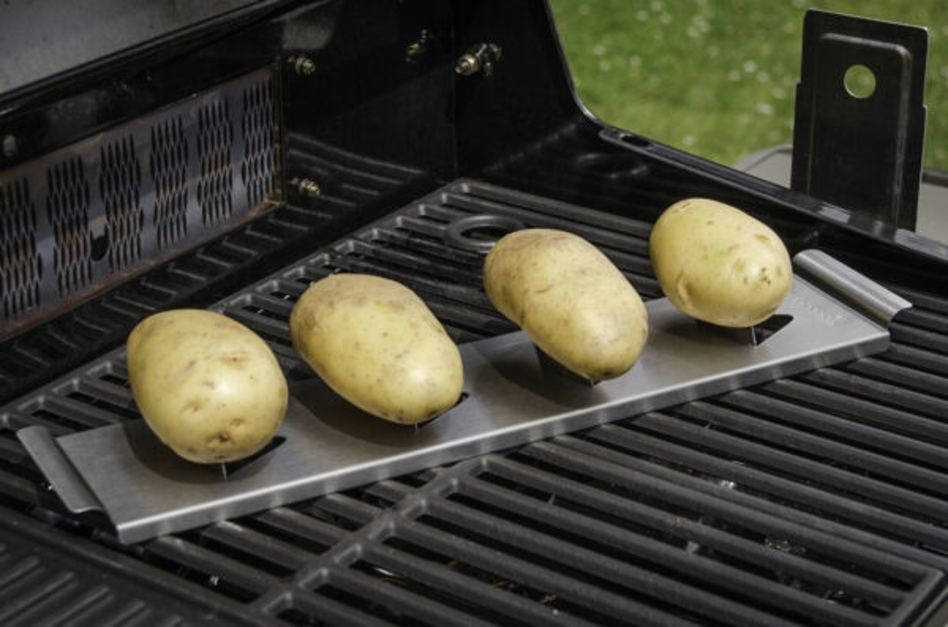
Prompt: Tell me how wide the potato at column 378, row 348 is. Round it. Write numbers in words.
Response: six centimetres

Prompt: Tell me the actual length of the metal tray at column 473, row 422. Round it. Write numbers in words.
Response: forty-one centimetres

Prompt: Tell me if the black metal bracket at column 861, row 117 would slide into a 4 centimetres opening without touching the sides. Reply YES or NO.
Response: NO

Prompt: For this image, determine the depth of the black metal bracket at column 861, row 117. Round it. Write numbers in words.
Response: one hundred twenty-one centimetres

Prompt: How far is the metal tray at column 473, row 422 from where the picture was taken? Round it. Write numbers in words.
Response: one hundred two centimetres

